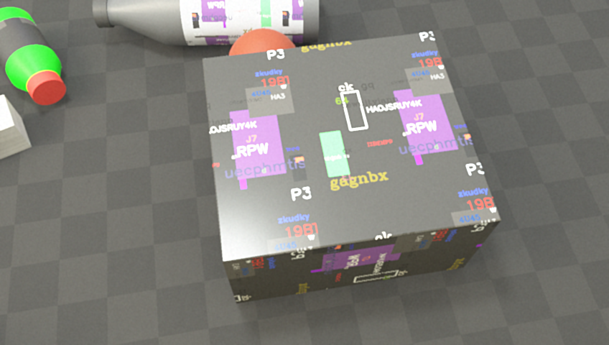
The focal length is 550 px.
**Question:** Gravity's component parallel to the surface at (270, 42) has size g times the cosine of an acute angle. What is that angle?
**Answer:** around 78 deg

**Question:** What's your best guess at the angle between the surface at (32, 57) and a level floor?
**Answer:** around 29 deg

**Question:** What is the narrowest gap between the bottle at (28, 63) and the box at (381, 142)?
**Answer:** around 5.6 inches

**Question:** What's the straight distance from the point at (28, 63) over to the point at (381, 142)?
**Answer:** around 12.9 inches

